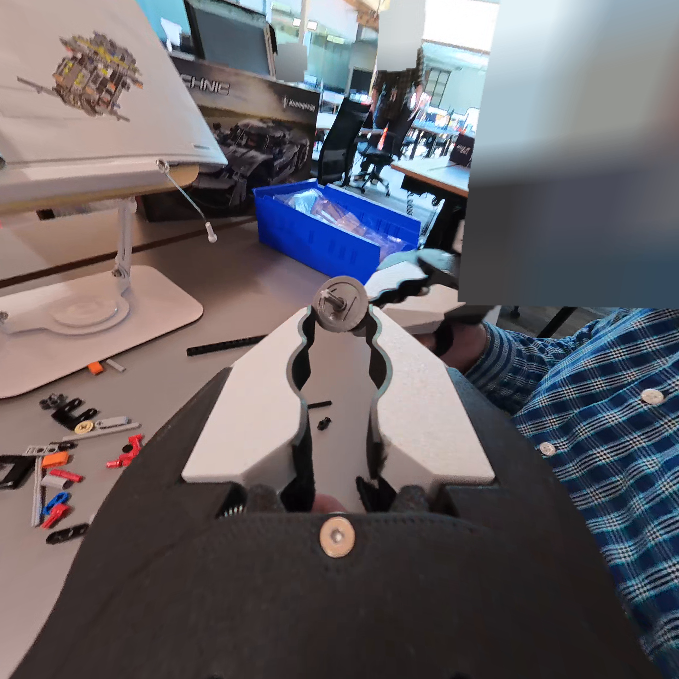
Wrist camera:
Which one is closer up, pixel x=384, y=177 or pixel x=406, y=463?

Pixel x=406, y=463.

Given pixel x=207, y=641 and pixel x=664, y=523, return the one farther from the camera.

Pixel x=664, y=523.

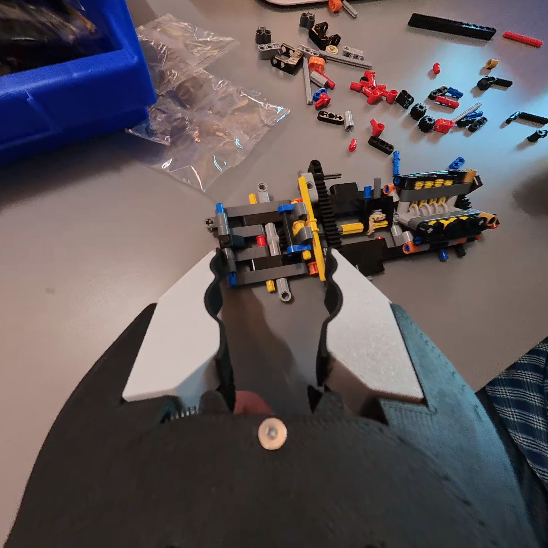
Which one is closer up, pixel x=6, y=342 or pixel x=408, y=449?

Pixel x=408, y=449.

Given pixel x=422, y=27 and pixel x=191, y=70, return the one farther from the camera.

Pixel x=422, y=27.

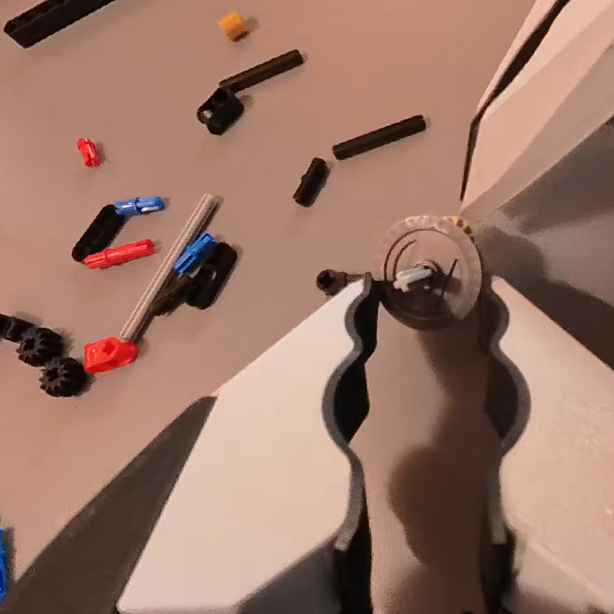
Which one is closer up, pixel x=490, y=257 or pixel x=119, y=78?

Pixel x=490, y=257.

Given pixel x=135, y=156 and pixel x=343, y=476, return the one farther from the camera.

Pixel x=135, y=156.

